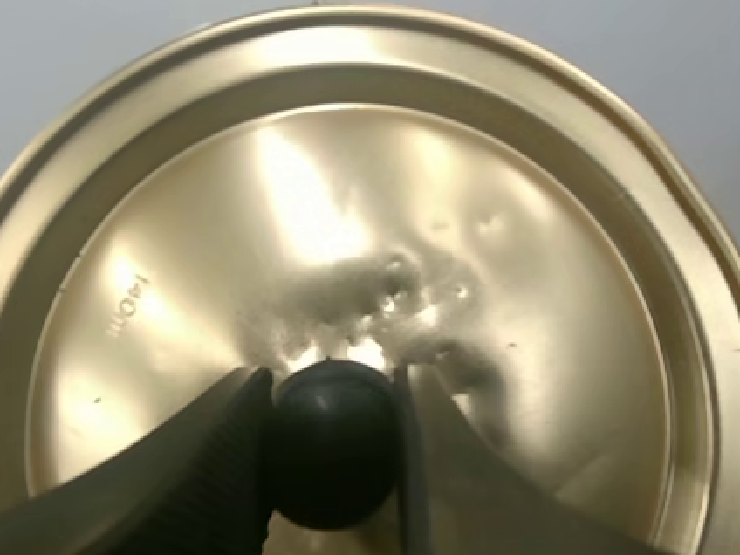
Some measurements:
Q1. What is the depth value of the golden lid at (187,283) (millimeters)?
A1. 149mm

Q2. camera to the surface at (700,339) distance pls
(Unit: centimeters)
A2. 13.3cm

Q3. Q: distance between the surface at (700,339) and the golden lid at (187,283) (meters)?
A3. 0.107m

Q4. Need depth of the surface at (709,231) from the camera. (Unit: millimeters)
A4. 131mm

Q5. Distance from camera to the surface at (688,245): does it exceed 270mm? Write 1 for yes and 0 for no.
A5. 0

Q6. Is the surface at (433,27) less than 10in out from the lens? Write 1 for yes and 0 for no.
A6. 1

